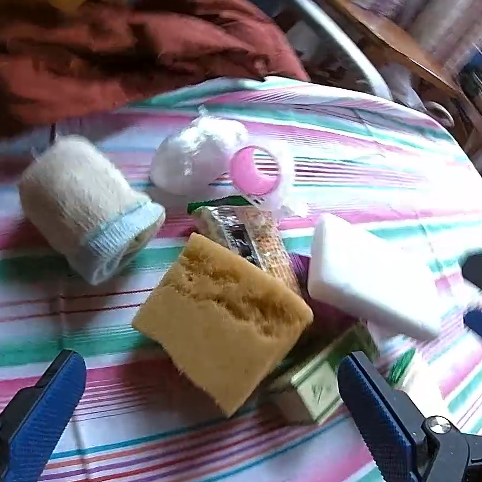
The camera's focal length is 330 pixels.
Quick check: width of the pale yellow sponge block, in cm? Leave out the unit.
6.6
